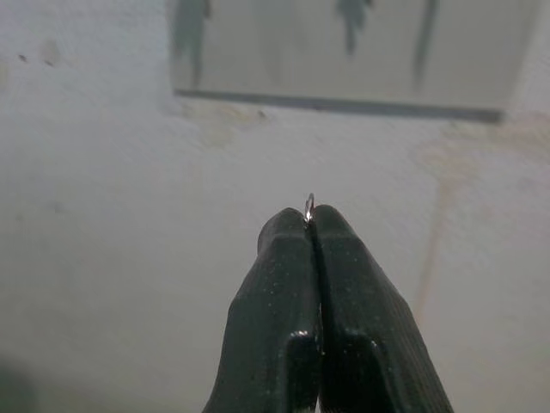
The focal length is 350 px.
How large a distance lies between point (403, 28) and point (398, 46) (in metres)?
0.012

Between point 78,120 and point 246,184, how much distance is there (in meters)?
0.204

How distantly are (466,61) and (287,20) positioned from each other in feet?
0.454

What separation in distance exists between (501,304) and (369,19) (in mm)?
283

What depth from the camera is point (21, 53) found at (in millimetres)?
372

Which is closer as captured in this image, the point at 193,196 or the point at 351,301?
the point at 351,301

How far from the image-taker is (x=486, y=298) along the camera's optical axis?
0.333 metres

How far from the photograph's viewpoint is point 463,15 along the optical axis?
242mm

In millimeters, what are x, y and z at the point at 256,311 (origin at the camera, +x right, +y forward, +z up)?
(-3, 62, -19)

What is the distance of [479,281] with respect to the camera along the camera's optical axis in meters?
0.328

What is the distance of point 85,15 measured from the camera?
0.332 meters

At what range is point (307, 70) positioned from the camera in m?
0.290

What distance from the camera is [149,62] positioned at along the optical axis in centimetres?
33.1

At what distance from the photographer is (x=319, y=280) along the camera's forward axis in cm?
7.0

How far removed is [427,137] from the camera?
28.7 centimetres

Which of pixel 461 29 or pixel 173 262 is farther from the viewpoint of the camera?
pixel 173 262

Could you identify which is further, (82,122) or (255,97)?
(82,122)

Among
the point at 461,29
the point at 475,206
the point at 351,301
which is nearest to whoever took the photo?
the point at 351,301

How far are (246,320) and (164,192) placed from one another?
353mm

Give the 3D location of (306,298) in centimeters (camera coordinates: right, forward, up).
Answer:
(0.6, 6.3, -1.7)

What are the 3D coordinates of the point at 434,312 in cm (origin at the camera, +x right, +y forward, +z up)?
(16.4, 35.6, -10.9)

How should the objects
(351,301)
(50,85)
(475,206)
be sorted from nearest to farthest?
1. (351,301)
2. (475,206)
3. (50,85)

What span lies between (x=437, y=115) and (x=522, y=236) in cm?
13.1
